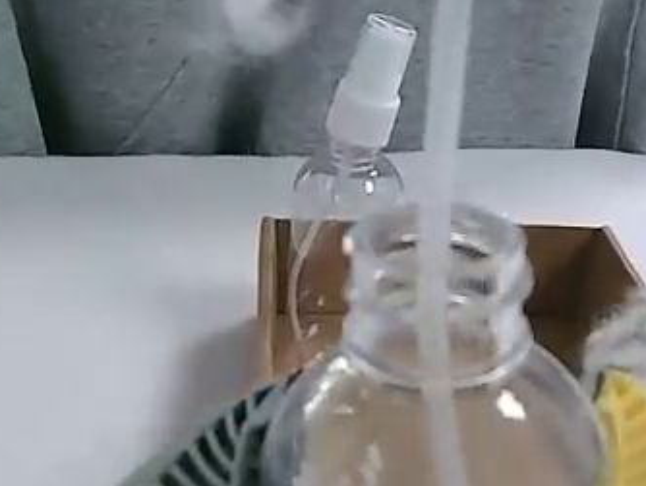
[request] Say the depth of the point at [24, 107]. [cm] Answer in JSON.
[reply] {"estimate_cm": 50.2}
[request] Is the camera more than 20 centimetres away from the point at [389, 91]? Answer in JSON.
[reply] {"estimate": true}
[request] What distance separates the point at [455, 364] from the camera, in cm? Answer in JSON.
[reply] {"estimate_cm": 10.4}
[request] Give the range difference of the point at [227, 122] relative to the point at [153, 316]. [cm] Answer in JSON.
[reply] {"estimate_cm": 11.7}
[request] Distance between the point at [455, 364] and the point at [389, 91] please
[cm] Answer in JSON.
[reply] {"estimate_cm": 21.1}
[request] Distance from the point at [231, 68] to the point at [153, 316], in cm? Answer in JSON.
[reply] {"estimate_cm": 16.3}
